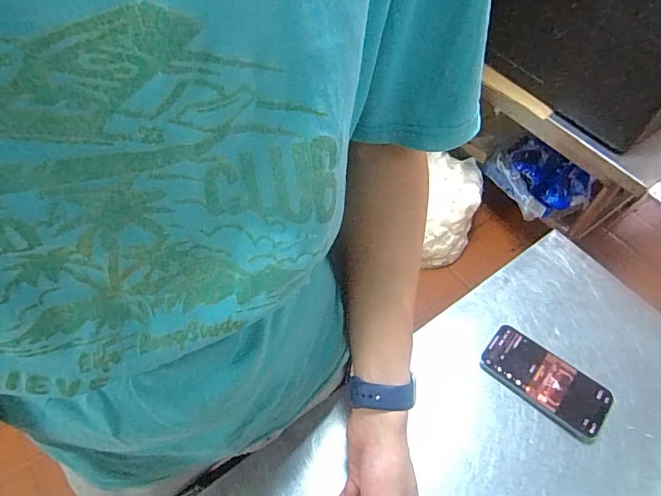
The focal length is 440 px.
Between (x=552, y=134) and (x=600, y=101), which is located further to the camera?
(x=552, y=134)

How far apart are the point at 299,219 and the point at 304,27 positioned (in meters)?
0.091

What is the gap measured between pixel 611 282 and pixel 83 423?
0.648 meters

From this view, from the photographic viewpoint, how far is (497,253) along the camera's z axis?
5.363 ft

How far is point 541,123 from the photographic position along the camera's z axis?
125.7 centimetres

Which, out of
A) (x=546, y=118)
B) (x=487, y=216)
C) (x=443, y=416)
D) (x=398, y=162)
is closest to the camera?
(x=398, y=162)

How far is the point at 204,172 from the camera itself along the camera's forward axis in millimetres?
194

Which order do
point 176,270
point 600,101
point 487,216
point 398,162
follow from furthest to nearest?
point 487,216 > point 600,101 > point 398,162 > point 176,270

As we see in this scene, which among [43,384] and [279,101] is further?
[43,384]

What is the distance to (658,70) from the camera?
37.21 inches

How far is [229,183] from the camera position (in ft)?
0.675

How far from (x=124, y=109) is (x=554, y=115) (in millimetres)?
1271

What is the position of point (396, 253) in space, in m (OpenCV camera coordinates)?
(0.055, 0.004, 0.363)

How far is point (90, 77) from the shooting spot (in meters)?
0.154

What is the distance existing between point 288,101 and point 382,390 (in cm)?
26.6

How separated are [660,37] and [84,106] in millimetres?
1142

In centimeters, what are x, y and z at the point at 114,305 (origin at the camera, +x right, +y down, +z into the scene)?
(-11.0, 3.0, 22.3)

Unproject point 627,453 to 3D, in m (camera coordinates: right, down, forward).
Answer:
(0.335, 0.231, 0.492)

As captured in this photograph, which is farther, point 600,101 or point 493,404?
point 600,101

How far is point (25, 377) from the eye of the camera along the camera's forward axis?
0.733 ft

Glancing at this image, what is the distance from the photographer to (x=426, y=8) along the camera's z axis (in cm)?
24.9

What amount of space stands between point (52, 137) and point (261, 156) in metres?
0.082

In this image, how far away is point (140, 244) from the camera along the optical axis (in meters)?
0.206
